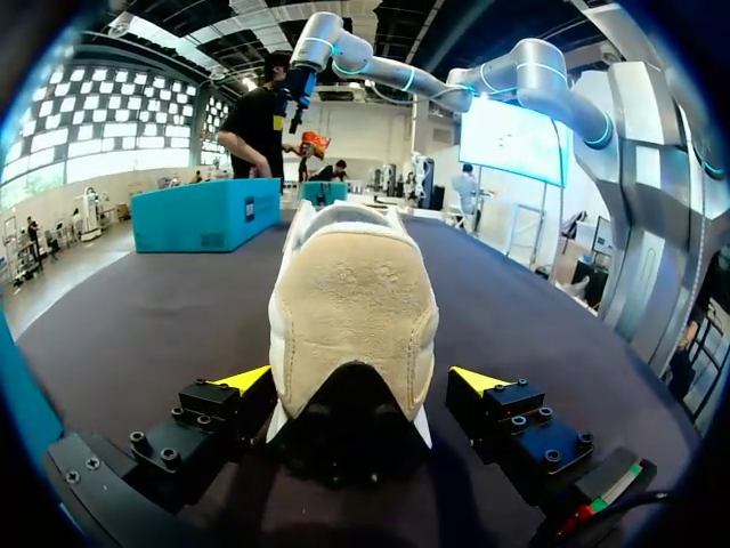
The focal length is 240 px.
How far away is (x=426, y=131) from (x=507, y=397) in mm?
5787

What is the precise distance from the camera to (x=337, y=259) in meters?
0.07

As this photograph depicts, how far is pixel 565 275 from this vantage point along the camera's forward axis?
2105mm

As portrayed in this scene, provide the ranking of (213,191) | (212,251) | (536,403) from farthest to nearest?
(212,251)
(213,191)
(536,403)

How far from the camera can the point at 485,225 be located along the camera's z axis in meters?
3.96

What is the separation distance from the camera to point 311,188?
1.49 metres

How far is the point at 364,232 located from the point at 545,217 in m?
3.71

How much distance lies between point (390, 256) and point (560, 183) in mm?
2294

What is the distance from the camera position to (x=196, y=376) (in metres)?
0.14

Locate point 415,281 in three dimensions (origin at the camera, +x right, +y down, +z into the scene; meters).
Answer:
(0.017, 0.001, 0.076)

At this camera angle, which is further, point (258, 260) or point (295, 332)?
point (258, 260)

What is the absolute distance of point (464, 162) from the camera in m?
1.73

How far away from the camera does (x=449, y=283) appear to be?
0.35 meters

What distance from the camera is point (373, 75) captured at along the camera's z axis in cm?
54.4

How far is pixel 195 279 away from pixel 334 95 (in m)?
7.28

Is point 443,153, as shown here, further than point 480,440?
Yes

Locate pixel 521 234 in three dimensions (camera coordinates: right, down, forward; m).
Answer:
(2.320, -0.657, 2.939)

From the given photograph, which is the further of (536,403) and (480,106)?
(480,106)

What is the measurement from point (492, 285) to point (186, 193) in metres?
0.58

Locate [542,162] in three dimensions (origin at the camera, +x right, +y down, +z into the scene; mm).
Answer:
(1504, -980, 1431)

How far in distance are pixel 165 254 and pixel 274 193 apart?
0.36 meters

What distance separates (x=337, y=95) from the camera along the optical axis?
5343 mm

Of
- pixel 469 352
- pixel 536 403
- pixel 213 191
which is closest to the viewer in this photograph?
pixel 536 403
